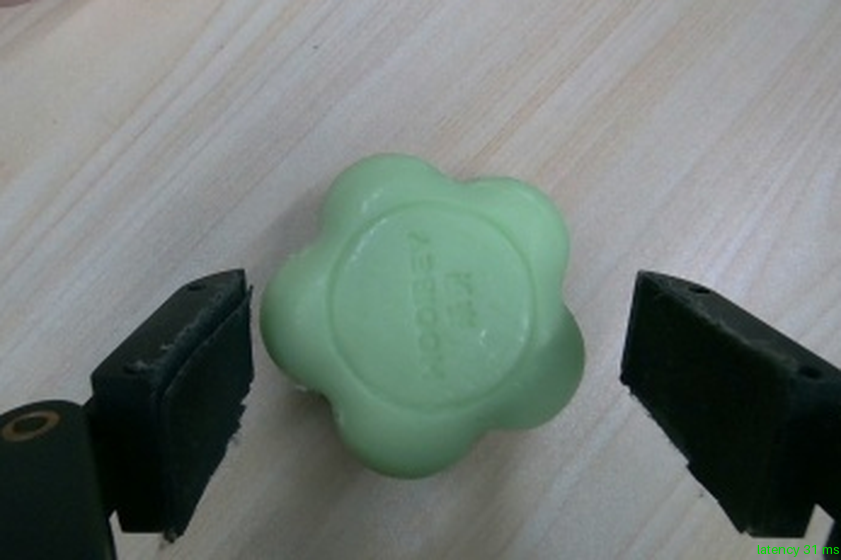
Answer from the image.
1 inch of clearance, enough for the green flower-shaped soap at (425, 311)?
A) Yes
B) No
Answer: B
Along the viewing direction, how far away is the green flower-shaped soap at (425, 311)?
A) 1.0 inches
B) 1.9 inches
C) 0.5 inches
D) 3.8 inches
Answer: D
